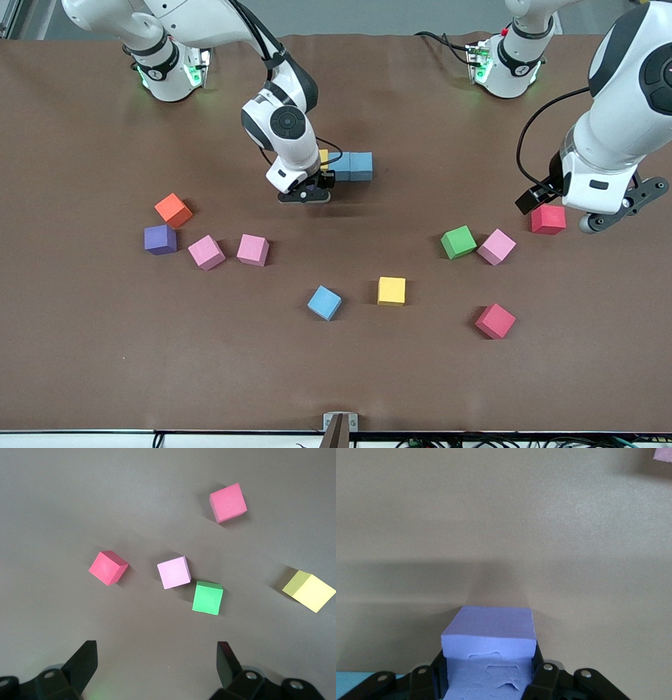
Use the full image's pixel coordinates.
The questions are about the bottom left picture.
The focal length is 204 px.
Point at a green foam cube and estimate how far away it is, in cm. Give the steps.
Position in the image: (207, 597)
Edges: (194, 595), (221, 600)
Apparent size = sqrt((221 - 194)^2 + (600 - 595)^2) = 27 px
Actual size ≈ 6.1 cm
Depth = focal length * actual size / apparent size = 204 * 6.1 / 27 = 46.1 cm
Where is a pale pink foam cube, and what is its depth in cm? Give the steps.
Position in the image: (173, 572)
Edges: (160, 577), (187, 568)
Apparent size = sqrt((187 - 160)^2 + (577 - 568)^2) = 28 px
Actual size ≈ 6.5 cm
Depth = focal length * actual size / apparent size = 204 * 6.5 / 28 = 47.4 cm
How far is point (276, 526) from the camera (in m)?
0.470
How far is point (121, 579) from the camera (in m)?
0.553
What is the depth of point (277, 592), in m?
0.494
